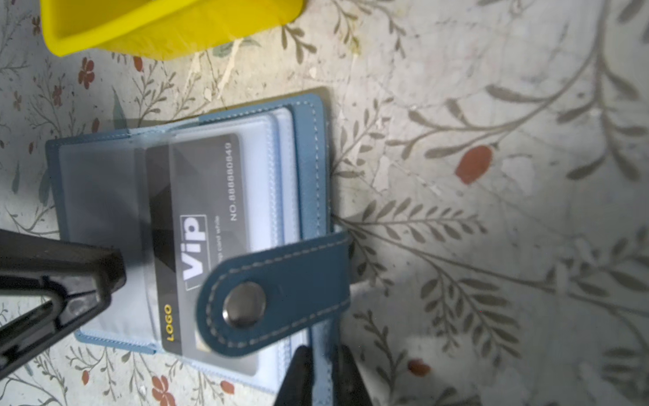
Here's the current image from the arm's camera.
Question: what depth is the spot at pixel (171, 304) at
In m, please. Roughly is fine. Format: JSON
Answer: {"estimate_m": 0.12}

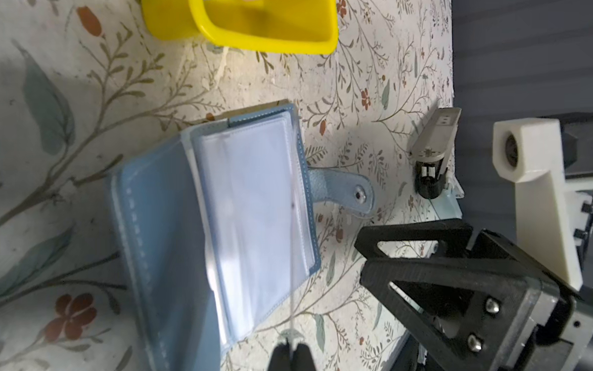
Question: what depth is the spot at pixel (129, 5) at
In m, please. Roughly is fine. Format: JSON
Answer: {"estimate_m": 0.12}

